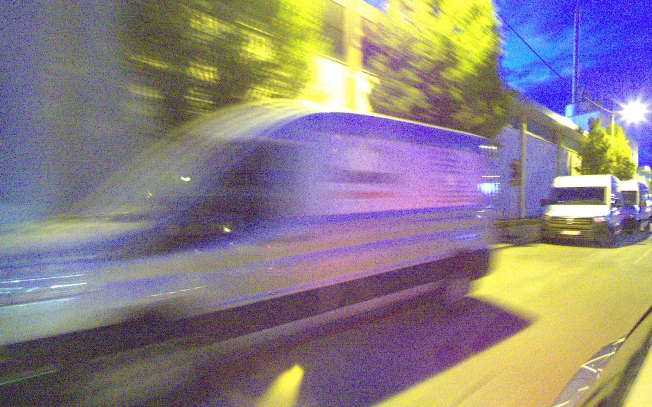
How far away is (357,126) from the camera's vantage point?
11.0 ft

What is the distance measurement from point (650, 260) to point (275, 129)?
10.6 meters

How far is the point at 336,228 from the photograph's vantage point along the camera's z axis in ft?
10.3

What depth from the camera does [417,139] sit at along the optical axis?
391 centimetres

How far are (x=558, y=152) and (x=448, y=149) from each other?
30.0m

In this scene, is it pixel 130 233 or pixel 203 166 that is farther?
pixel 203 166

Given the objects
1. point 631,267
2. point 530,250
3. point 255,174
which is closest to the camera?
point 255,174

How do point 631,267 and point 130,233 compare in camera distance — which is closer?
point 130,233

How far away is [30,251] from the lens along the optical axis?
78.4 inches

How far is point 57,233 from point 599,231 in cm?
1405

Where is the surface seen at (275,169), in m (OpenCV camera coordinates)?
(-0.39, -0.25, 2.82)

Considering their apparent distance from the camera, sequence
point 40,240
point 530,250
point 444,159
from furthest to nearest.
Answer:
point 530,250
point 444,159
point 40,240

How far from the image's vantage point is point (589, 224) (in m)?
11.2

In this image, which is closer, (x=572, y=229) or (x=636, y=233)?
(x=572, y=229)

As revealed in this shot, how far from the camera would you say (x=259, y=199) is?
2723 millimetres

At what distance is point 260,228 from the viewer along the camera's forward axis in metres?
2.68

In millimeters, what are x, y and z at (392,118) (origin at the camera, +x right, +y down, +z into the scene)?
(794, -873, 3768)

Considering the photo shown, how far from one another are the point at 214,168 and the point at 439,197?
2.75 meters

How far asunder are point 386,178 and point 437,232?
107 centimetres

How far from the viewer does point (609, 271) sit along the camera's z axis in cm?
716

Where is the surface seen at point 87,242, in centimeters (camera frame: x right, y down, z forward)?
(-142, 25, 205)

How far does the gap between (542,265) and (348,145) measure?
687cm

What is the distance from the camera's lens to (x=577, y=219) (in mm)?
11485
